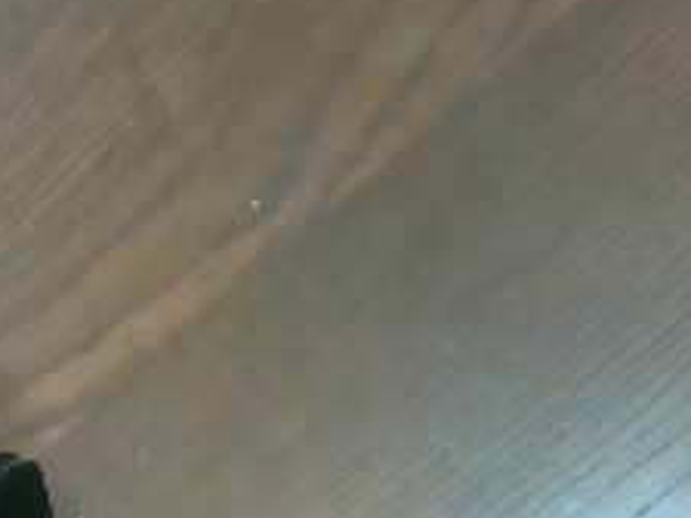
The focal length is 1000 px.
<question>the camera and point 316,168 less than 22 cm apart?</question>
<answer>no</answer>
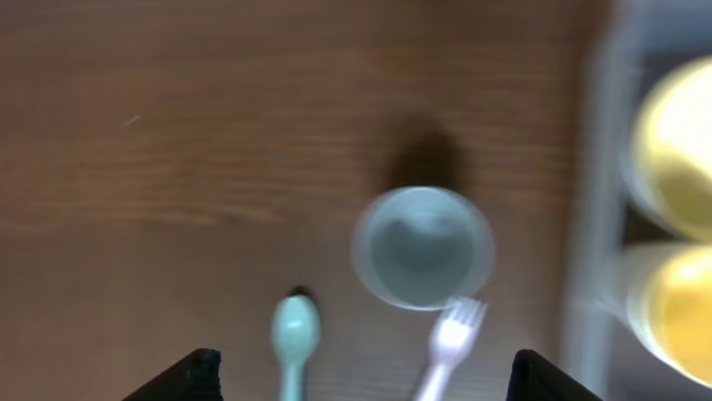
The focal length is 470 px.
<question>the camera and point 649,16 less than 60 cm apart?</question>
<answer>yes</answer>
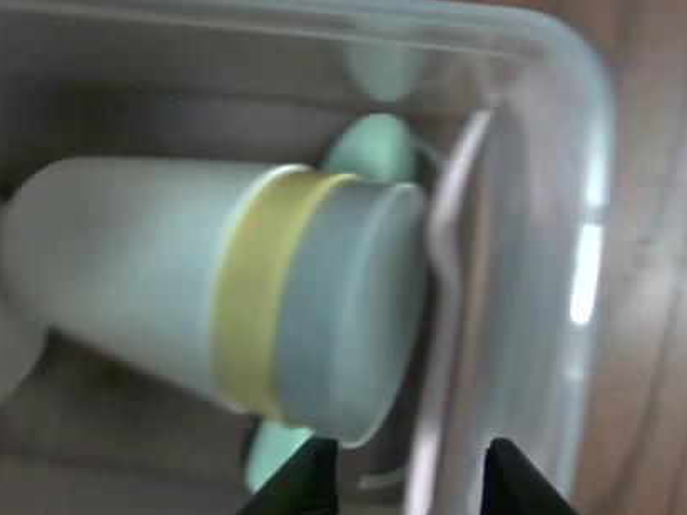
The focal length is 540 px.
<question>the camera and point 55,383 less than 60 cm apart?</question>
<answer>yes</answer>
